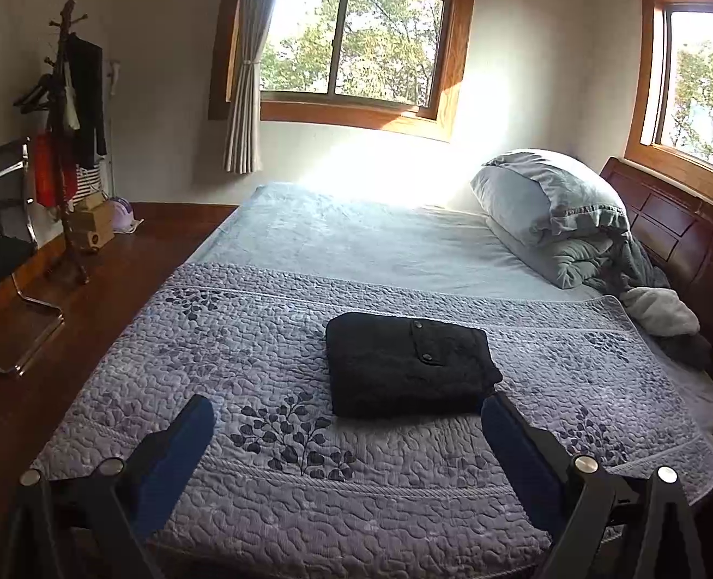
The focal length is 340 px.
[request] At which pixel can you see a pillow, and how far away, in cm?
[reply] (552, 193), 114 cm
